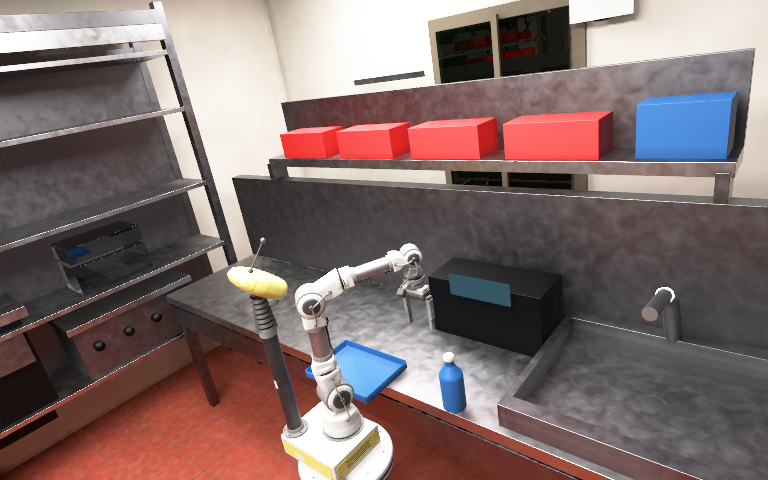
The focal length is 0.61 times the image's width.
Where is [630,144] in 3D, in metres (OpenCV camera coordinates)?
(0.963, -0.373, 1.853)

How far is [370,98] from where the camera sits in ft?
8.521

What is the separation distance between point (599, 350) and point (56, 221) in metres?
2.993

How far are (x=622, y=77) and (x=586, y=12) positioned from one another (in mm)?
980

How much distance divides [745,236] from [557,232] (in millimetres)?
613

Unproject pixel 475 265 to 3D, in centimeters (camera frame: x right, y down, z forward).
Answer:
(41.4, 11.5, 214.5)

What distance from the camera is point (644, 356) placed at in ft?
5.947

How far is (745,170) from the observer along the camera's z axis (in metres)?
2.422

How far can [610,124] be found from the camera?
1.837m

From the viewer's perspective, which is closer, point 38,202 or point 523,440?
point 523,440

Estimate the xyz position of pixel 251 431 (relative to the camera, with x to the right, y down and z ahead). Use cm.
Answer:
(-86.6, 125.1, 309.7)

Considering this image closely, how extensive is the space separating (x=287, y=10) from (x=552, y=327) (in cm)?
346.9

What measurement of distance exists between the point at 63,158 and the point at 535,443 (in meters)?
3.136

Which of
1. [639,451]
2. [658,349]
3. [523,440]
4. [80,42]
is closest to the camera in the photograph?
[639,451]

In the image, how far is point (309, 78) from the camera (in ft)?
13.670

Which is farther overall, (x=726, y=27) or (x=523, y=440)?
(x=726, y=27)

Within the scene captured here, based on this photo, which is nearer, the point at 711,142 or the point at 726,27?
the point at 711,142

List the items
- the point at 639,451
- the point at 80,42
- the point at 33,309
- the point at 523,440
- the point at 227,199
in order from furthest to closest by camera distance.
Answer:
the point at 227,199, the point at 33,309, the point at 80,42, the point at 523,440, the point at 639,451

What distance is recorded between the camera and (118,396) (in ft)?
11.784

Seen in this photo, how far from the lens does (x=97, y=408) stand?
11.443 feet

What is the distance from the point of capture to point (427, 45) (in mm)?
3311

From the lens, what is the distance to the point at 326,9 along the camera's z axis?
376.1 centimetres

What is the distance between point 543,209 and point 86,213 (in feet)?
8.645
